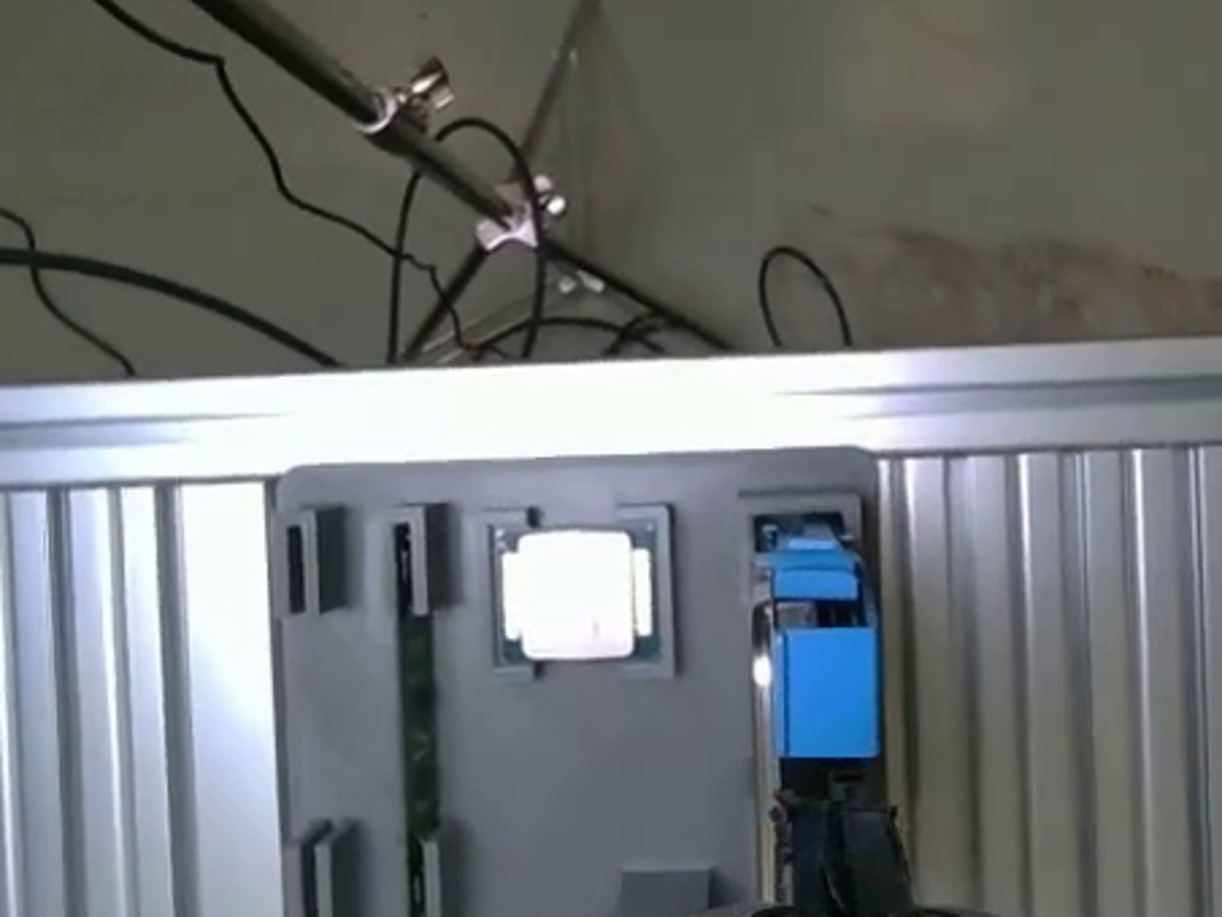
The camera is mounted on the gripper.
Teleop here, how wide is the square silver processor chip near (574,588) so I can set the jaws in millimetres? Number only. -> 50
